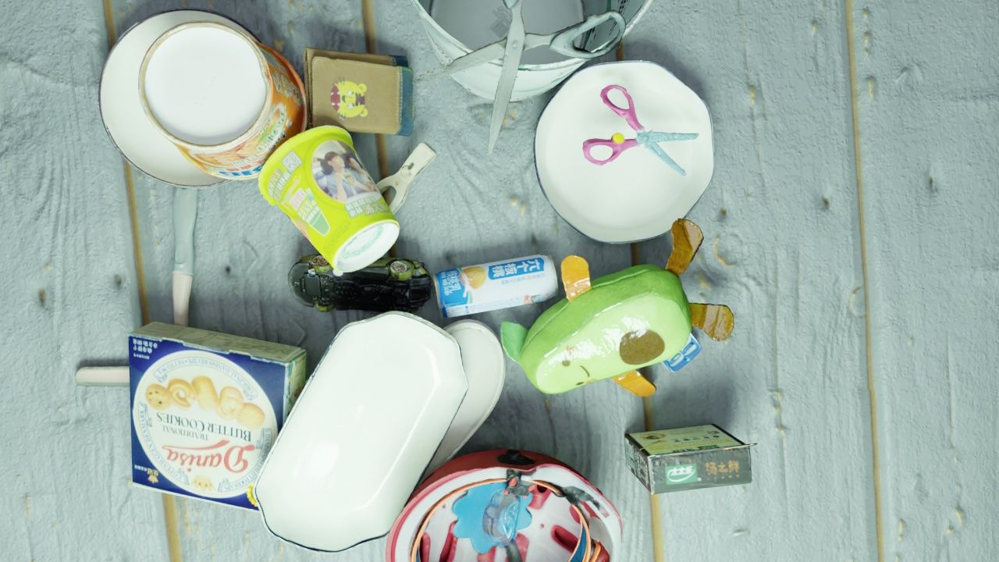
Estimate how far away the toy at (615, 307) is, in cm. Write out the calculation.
Edge pixels: (530, 381), (728, 306)
Real size parallel to the image plane ≈ 22.9 cm
Apparent size = √((728 - 530)² + (381 - 306)²) = 212 px
Focal length ≈ 720 px
Distance from the camera = focal length × real size / apparent size = 720 × 22.9 / 212 = 77.8 cm
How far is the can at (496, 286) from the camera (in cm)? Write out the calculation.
Edge pixels: (436, 296), (557, 275)
Real size parallel to the image plane ≈ 13.7 cm
Apparent size = √((557 - 436)² + (296 - 275)²) = 123 px
Distance from the camera = focal length × real size / apparent size = 720 × 13.7 / 123 = 80.2 cm
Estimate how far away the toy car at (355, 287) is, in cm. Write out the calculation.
Edge pixels: (287, 281), (433, 288)
Real size parallel to the image plane ≈ 16.2 cm
Apparent size = √((433 - 287)² + (288 - 281)²) = 146 px
Distance from the camera = focal length × real size / apparent size = 720 × 16.2 / 146 = 79.9 cm
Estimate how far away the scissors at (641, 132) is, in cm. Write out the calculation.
Edge pixels: (584, 141), (685, 174)
Real size parallel to the image plane ≈ 11.7 cm
Apparent size = √((685 - 584)² + (174 - 141)²) = 106 px
Distance from the camera = focal length × real size / apparent size = 720 × 11.7 / 106 = 79.5 cm
